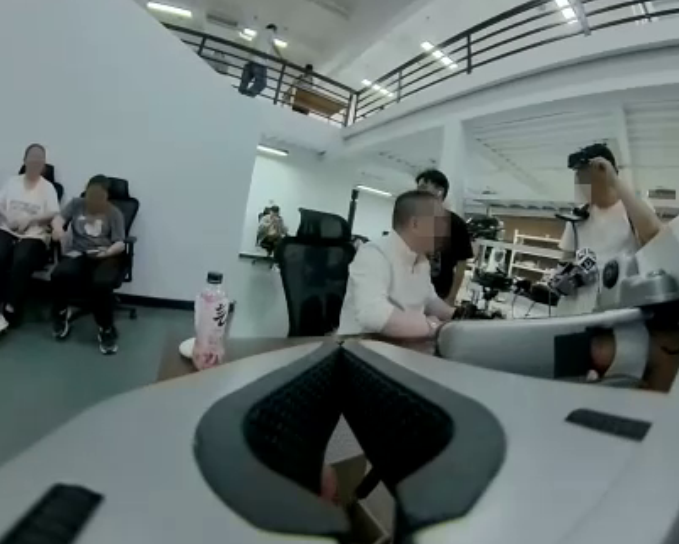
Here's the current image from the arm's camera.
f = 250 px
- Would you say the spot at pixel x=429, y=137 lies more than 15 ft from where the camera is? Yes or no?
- no
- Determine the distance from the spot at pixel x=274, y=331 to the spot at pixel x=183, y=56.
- around 8.9 ft
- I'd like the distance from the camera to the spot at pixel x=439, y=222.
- around 3.1 ft
